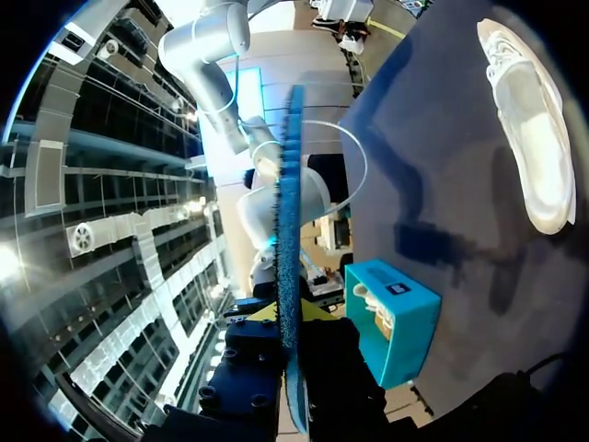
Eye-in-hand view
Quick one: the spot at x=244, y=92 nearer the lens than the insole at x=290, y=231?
no
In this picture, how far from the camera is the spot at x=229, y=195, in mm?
about 2264 millimeters
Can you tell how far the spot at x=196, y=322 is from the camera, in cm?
about 524.0 centimeters
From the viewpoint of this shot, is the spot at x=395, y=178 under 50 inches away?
yes
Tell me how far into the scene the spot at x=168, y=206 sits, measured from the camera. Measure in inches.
about 188.8 inches
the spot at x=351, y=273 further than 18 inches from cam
yes
